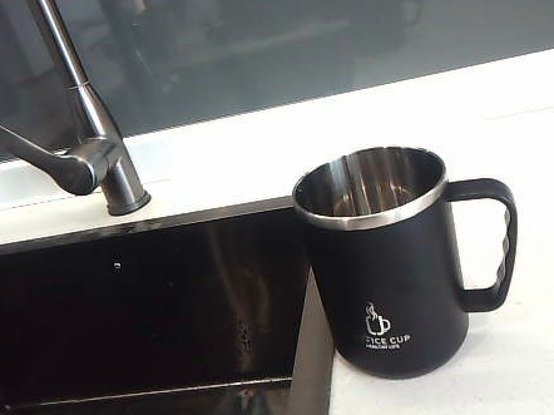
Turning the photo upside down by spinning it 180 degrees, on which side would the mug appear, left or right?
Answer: left
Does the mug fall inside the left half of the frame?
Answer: no
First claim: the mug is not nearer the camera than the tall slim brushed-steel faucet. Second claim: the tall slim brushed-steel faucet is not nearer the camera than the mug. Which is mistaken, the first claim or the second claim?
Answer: the first claim
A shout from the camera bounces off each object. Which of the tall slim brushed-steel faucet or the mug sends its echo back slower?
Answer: the tall slim brushed-steel faucet
